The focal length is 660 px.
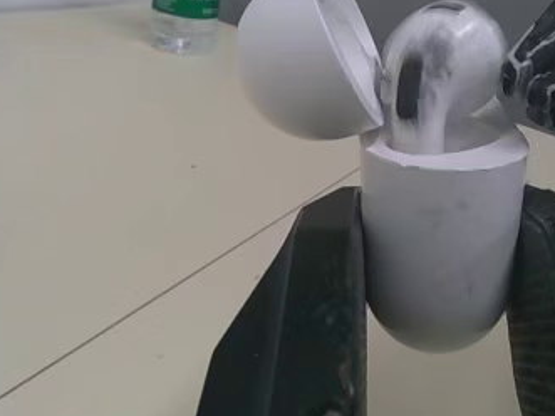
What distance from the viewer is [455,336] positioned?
8.2 centimetres

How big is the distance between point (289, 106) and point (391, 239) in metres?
0.020

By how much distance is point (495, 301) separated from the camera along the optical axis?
0.261 ft

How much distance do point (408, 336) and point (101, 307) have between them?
226 mm

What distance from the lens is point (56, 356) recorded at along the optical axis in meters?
0.264

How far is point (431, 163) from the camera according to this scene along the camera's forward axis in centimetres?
7.2

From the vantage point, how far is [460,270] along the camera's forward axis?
3.00 inches

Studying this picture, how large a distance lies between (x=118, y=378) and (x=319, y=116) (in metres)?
0.203

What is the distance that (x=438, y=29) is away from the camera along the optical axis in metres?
0.074

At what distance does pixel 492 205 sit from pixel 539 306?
1.2 cm

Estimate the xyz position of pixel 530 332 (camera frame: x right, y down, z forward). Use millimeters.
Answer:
(29, 14, 73)

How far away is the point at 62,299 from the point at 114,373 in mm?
49

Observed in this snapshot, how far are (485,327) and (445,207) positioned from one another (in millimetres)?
20

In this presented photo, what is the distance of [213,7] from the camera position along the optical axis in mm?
632

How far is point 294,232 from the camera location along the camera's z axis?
0.081 m

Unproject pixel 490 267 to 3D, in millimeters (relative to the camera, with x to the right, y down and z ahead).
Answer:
(25, 7, 77)

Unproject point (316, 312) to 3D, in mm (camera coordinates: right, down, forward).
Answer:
(4, 10, 68)

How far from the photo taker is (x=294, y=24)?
0.076m
